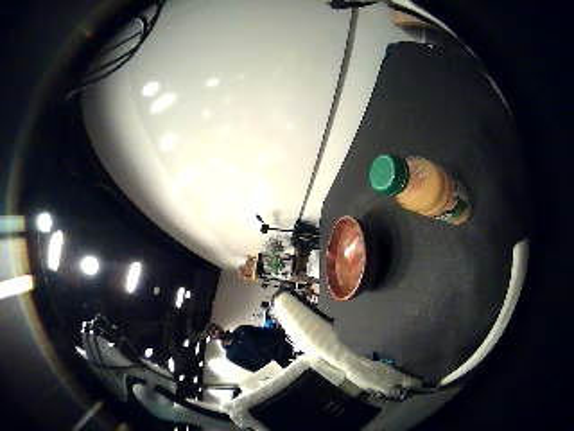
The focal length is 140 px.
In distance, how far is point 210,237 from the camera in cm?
232.4

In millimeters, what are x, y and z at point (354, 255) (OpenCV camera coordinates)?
(239, 152, 442)

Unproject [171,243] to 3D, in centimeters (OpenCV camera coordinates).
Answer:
(-353.3, 94.4, 338.9)

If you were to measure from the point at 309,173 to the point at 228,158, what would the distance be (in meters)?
0.560

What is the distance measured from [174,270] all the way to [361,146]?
553.0 cm

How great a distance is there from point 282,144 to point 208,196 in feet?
3.141

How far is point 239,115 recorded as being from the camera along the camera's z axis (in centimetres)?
61.5

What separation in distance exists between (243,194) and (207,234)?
1525 mm

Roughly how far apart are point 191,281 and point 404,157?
626.8cm

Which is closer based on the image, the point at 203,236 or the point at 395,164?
the point at 395,164

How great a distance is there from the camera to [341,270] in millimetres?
463

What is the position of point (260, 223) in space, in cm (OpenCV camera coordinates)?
(-28.8, 12.5, 155.8)

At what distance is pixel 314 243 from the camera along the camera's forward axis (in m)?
1.698

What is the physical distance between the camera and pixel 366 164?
0.475 metres

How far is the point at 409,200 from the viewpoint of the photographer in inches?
4.36

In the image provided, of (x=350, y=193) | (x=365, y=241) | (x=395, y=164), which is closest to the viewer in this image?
(x=395, y=164)

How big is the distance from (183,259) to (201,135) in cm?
499.3

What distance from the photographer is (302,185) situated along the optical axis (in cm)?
98.9

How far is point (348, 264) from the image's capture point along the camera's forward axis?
0.453m

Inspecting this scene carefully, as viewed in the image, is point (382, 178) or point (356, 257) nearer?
point (382, 178)

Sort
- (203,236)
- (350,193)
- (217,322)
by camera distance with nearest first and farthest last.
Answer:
(350,193) < (203,236) < (217,322)

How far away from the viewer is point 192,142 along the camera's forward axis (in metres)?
0.773

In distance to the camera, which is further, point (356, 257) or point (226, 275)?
point (226, 275)
